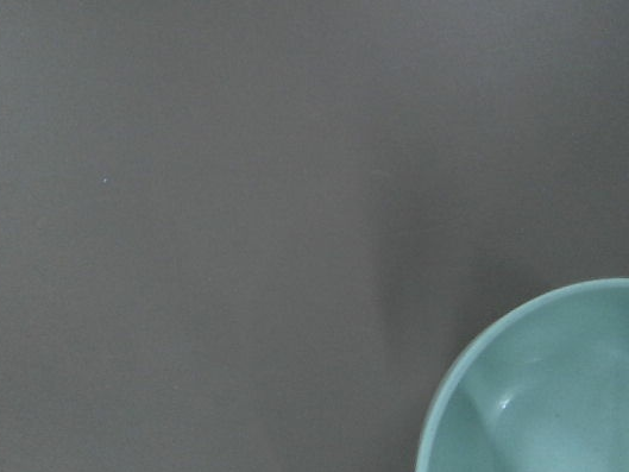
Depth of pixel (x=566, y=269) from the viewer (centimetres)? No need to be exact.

~23 centimetres

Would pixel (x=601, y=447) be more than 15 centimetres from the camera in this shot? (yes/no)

Yes

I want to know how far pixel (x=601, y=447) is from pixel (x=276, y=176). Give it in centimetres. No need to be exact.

~17 centimetres

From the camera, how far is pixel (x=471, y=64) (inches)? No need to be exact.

~10 inches

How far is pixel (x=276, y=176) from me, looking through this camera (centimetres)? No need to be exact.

~23 centimetres

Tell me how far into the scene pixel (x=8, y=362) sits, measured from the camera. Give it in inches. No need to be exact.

~9 inches

